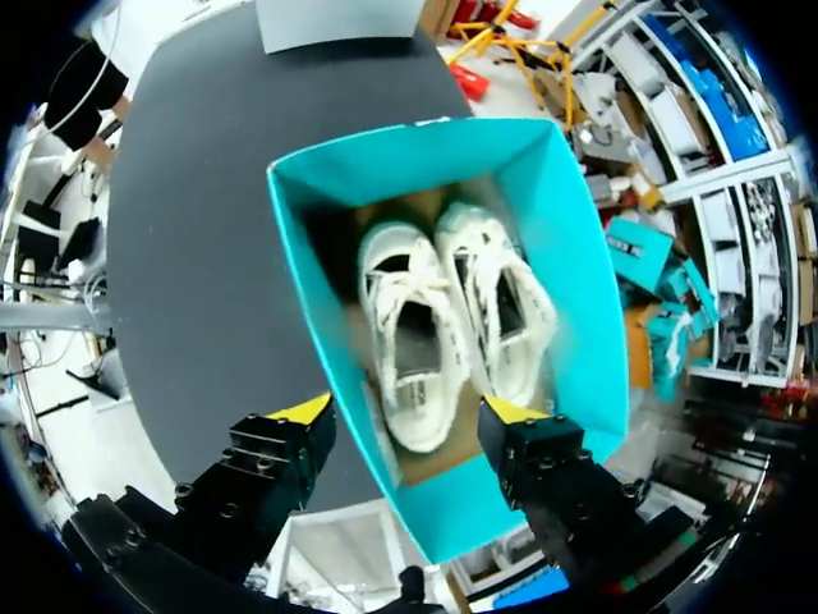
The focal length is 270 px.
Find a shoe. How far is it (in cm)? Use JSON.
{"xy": [418, 339], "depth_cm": 28.4}
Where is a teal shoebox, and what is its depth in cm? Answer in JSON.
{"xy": [455, 511], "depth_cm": 25.7}
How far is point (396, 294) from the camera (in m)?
0.248
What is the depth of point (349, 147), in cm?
18.1
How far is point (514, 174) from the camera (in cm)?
30.6
